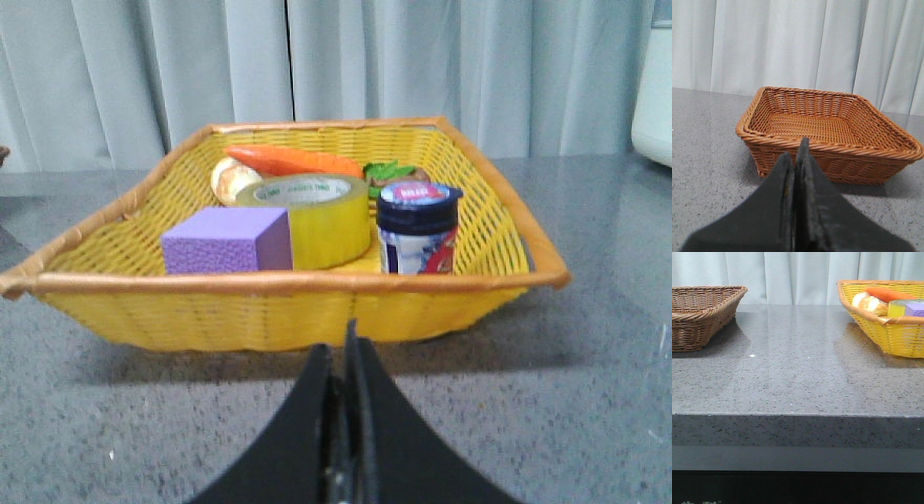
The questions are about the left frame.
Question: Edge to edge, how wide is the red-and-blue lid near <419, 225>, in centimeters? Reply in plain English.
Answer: The true width of the red-and-blue lid near <419, 225> is 4.4 centimeters.

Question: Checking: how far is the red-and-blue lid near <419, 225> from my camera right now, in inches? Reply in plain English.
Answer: The red-and-blue lid near <419, 225> sits 11.1 inches from the camera.

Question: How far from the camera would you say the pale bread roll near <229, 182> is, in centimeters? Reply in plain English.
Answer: The pale bread roll near <229, 182> is at a depth of 50.0 centimeters.

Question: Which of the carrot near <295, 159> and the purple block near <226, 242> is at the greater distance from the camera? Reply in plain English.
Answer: Comparing the purple block near <226, 242> and the carrot near <295, 159>, the more distant object is the carrot.

